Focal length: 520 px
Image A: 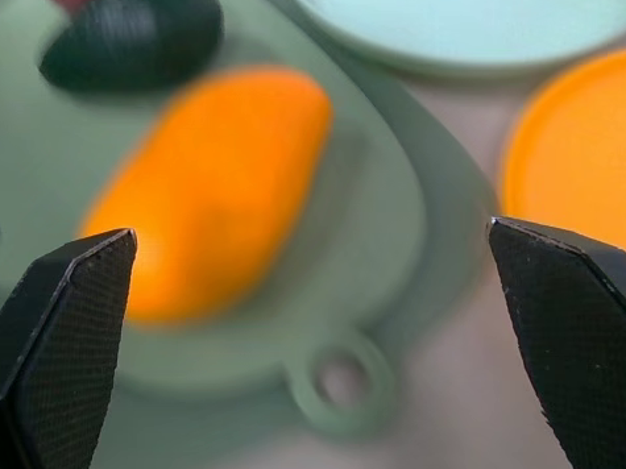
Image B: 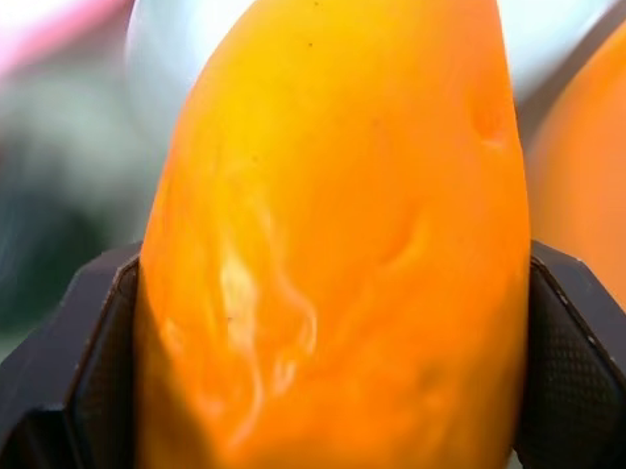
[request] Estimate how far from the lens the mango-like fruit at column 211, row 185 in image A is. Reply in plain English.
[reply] Maybe 6.3 inches.
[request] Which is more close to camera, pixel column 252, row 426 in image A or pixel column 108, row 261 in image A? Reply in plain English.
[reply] Pixel column 108, row 261 in image A is closer to the camera.
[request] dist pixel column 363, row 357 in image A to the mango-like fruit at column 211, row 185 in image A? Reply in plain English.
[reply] About 3.0 inches, straight-line.
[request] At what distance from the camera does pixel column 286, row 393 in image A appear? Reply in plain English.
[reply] I'd estimate 6.8 inches.
